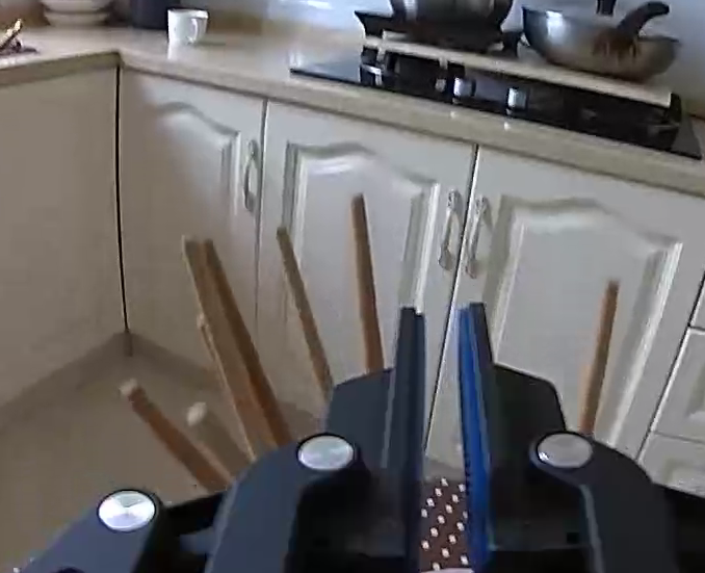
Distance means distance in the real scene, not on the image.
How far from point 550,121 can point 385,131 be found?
0.999 ft

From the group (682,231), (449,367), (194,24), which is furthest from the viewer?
(194,24)

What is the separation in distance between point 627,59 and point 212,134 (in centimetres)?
89.7

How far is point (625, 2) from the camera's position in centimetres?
140.0

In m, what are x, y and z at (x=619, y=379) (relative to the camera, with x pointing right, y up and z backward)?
(0.464, -0.178, -1.069)

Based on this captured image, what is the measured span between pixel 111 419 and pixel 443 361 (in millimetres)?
869

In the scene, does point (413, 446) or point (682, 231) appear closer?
point (413, 446)

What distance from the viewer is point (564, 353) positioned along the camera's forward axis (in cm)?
110.7

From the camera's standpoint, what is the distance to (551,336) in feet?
3.637

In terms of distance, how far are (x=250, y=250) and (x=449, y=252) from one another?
1.639 feet

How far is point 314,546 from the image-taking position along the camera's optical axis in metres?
0.075

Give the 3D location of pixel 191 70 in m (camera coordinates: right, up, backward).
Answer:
(-0.366, 0.464, -1.339)

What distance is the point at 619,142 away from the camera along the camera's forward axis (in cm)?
101.1

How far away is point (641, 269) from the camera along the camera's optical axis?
987 millimetres

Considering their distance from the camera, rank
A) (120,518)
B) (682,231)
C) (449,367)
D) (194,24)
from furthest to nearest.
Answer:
(194,24), (449,367), (682,231), (120,518)

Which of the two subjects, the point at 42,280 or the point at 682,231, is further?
the point at 42,280

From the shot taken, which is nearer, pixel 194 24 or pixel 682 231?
pixel 682 231

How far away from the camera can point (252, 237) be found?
56.47 inches

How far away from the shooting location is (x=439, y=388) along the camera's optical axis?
4.152 ft

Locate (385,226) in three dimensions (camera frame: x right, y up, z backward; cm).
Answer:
(6.2, 11.5, -122.6)

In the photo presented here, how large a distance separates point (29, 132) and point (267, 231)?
59.0 centimetres

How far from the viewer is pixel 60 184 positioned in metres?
1.433

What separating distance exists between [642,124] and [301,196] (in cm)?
69.7
